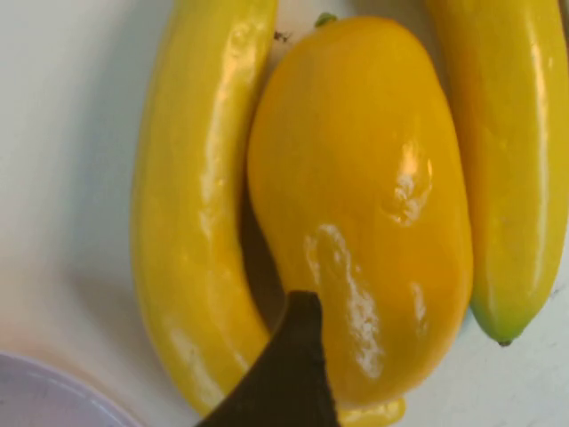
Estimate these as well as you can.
Euclidean distance the banana at (200,214) to pixel (428,135) - 7 cm
distance camera to pixel (444,332) - 15 cm
the mango at (364,196) depth (from camera) - 14 cm
pixel (221,244) distance from viewpoint - 17 cm
camera depth of the banana at (200,214) - 16 cm
camera range to pixel (282,219) - 16 cm
pixel (76,235) minus pixel (428,135) depth - 5 cm
